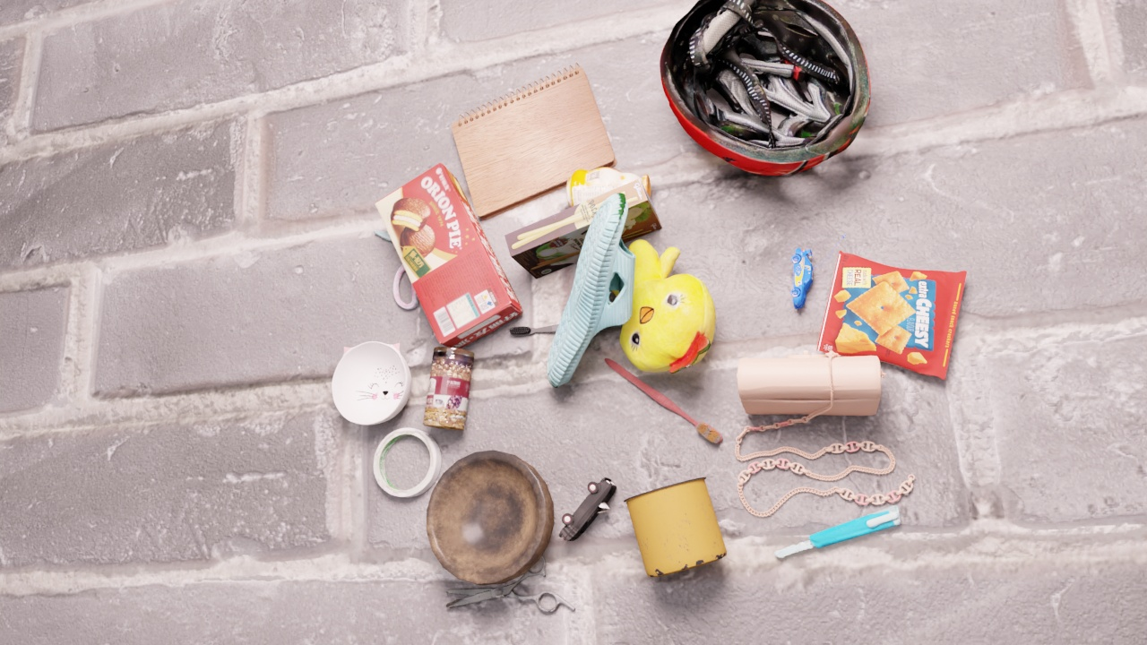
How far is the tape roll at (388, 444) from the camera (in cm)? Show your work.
Opposite edges: (407, 427), (407, 498)
Physical size ≈ 9.7 cm
Size in the image = 498 - 427 = 71 px
Focal length ≈ 820 px
Depth = focal length * physical size / size in the image = 820 * 9.7 / 71 = 112.0 cm
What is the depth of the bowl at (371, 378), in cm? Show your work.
Opposite edges: (371, 341), (371, 425)
Physical size ≈ 11.7 cm
Size in the image = 425 - 341 = 84 px
Depth = focal length * physical size / size in the image = 820 * 11.7 / 84 = 114.2 cm
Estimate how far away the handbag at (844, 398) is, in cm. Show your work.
Opposite edges: (737, 478), (915, 478)
Physical size ≈ 20.0 cm
Size in the image = 915 - 737 = 178 px
Depth = focal length * physical size / size in the image = 820 * 20.0 / 178 = 92.1 cm
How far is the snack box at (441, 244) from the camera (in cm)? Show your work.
Opposite edges: (410, 180), (484, 335)
Physical size ≈ 23.6 cm
Size in the image = sqrt((484 - 410)^2 + (335 - 180)^2) = 172 px
Depth = focal length * physical size / size in the image = 820 * 23.6 / 172 = 112.5 cm
